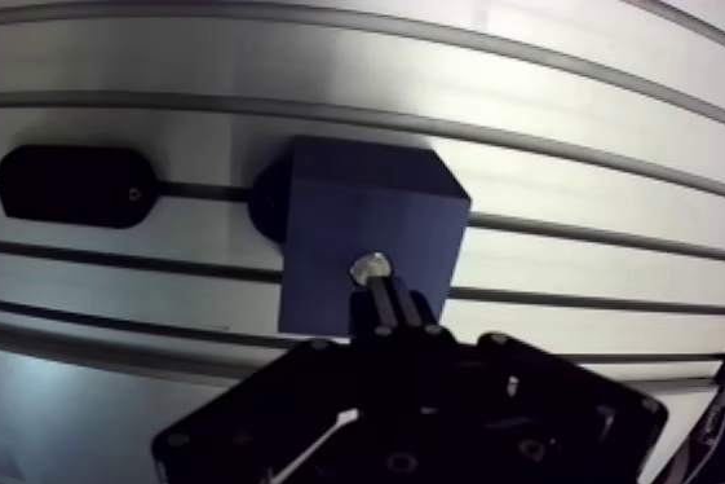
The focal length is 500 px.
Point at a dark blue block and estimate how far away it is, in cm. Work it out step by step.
Pixel: (380, 199)
Edges: (287, 233), (459, 248)
Span in pixels = √((459 - 287)² + (248 - 233)²) = 173 px
Real span ≈ 7.3 cm
Depth = focal length × real span / span in pixels = 500 × 7.3 / 173 = 21.1 cm
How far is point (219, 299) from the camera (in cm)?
30.4
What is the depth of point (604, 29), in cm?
21.6
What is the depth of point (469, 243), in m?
0.281
